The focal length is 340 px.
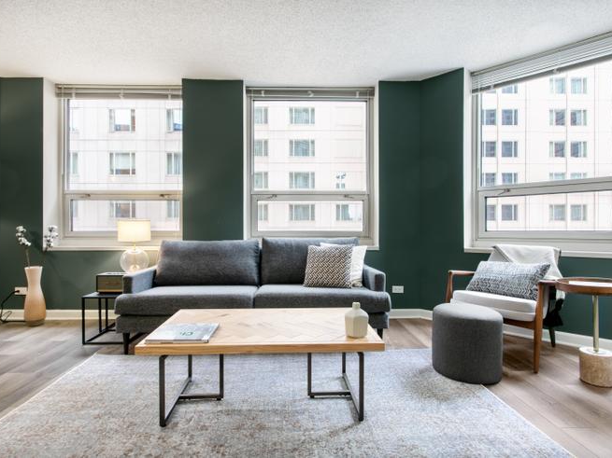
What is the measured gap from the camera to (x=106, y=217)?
13.3 feet

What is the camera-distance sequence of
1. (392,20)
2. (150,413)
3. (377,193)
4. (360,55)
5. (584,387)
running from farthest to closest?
(377,193), (360,55), (392,20), (584,387), (150,413)

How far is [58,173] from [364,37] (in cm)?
374

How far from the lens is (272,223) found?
4145mm

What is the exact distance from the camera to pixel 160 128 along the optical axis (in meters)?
4.09

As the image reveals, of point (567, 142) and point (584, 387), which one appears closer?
point (584, 387)

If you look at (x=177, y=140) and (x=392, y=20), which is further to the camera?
(x=177, y=140)

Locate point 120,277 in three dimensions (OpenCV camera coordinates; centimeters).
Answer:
(-174, 45, 316)

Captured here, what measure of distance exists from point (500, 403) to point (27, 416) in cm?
260

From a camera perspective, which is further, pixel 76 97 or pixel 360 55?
pixel 76 97

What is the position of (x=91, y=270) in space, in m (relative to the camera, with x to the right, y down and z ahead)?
(-2.45, 0.48, 3.85)

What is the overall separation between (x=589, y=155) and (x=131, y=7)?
4092 millimetres

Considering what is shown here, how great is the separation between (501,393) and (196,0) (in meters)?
3.41

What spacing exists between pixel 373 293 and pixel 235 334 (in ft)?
4.80

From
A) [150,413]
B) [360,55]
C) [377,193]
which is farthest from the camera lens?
[377,193]

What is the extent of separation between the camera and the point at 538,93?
3440mm

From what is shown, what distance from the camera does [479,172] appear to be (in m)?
3.74

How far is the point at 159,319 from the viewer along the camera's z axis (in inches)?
108

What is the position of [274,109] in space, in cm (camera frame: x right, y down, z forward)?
(-39, -147, 418)

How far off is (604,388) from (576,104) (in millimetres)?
2503

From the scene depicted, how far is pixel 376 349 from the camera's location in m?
1.65

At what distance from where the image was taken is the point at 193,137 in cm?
385

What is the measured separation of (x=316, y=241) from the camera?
3.60m
